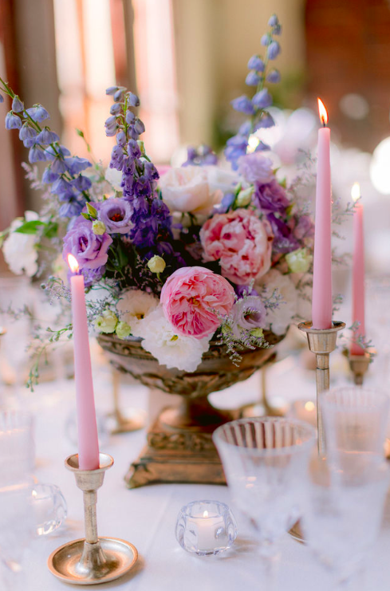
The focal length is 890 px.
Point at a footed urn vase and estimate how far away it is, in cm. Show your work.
Position in the image: (187, 419)
Edges: (166, 481), (210, 342)
Apparent size = sqrt((210 - 166)**2 + (481 - 342)**2) = 146 px
Real size ~ 20.0 cm
Distance = focal length * real size / apparent size = 890 * 20.0 / 146 = 121.9 cm
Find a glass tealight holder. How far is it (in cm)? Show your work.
Position in the image: (206, 528)
Edges: (176, 527), (236, 528)
Apparent size = sqrt((236 - 176)**2 + (528 - 527)**2) = 60 px
Real size ~ 7.0 cm
Distance = focal length * real size / apparent size = 890 * 7.0 / 60 = 103.8 cm
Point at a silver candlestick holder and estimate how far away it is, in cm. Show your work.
Position in the image: (91, 548)
Edges: (92, 583), (99, 454)
Apparent size = sqrt((99 - 92)**2 + (583 - 454)**2) = 129 px
Real size ~ 14.5 cm
Distance = focal length * real size / apparent size = 890 * 14.5 / 129 = 100.0 cm
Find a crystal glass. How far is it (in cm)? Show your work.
Position in the image: (265, 474)
Edges: (262, 419), (272, 583)
Apparent size = sqrt((272 - 262)**2 + (583 - 419)**2) = 164 px
Real size ~ 16.5 cm
Distance = focal length * real size / apparent size = 890 * 16.5 / 164 = 89.5 cm
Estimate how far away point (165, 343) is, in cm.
109.5
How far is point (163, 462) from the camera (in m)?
1.23
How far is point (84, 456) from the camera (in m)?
0.95
